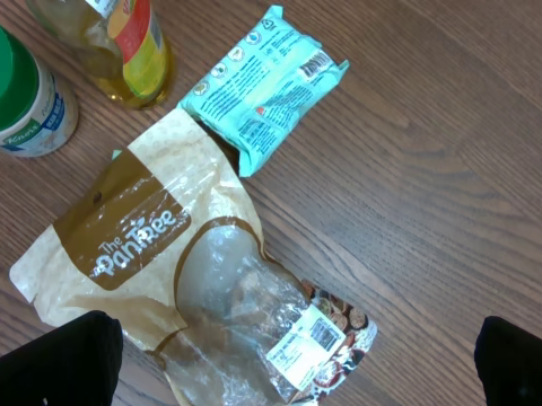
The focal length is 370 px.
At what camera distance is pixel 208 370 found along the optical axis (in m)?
0.233

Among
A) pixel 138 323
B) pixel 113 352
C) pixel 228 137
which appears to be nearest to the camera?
pixel 113 352

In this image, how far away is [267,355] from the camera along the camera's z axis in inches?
9.76

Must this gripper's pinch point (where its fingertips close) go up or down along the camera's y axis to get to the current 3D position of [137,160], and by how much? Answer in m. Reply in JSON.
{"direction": "up", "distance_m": 0.062}

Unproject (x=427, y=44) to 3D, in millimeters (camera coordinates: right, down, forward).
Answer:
(139, -141, 317)

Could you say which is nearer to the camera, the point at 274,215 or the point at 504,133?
the point at 274,215

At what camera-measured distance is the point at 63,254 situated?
228 mm

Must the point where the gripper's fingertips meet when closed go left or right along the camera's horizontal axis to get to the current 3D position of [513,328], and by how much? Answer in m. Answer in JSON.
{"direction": "right", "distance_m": 0.051}

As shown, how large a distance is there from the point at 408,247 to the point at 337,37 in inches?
7.38

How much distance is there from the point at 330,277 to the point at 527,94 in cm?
24.9

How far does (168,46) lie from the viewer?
281mm

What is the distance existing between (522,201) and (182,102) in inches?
11.70

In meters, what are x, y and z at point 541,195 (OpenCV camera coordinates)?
(0.242, -0.007, 0.311)

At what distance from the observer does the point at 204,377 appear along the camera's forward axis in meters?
0.232

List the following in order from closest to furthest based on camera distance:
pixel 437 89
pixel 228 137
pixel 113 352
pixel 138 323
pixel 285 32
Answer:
pixel 113 352, pixel 138 323, pixel 228 137, pixel 285 32, pixel 437 89

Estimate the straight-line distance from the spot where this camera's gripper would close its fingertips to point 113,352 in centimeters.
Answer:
4.7

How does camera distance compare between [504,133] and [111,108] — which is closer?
[111,108]

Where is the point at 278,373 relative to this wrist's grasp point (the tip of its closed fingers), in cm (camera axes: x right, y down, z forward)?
(0.0, 8.1, 15.1)

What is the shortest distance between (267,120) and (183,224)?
96 millimetres

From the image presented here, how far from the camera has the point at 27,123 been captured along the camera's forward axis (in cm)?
23.1

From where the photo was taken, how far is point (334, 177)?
29.7 cm

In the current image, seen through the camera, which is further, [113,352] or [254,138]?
[254,138]

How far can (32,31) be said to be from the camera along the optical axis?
290mm

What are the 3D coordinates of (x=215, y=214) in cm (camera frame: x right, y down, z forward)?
(-3.6, 0.8, 24.5)

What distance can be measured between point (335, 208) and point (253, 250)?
81 millimetres

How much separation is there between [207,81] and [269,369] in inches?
8.11

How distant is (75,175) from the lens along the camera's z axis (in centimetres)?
28.2
